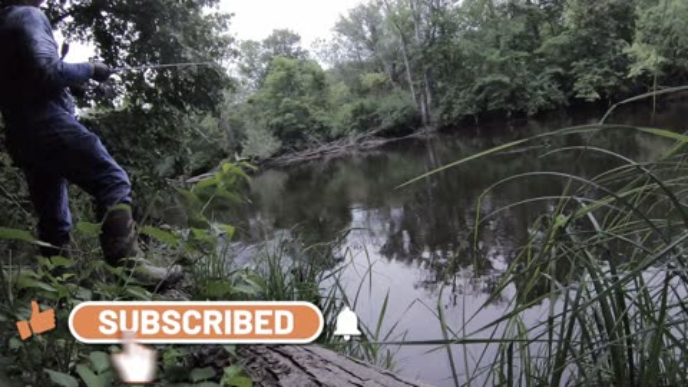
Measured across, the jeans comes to 0.41 m.
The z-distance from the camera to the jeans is 3.07 m.
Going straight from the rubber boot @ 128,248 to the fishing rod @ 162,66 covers 1.97 m.
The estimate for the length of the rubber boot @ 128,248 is 0.42 m.
